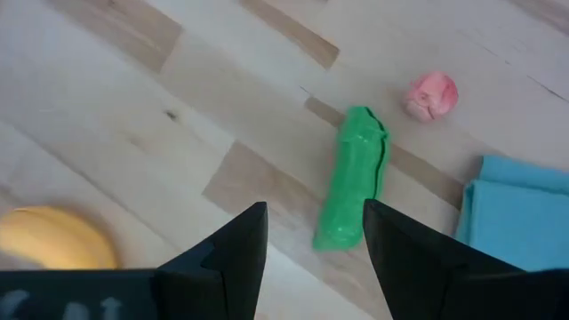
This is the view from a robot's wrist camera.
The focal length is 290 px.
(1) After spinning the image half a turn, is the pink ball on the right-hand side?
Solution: no
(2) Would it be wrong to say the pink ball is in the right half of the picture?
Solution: no
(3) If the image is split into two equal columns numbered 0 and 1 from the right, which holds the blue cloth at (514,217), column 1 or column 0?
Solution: column 0
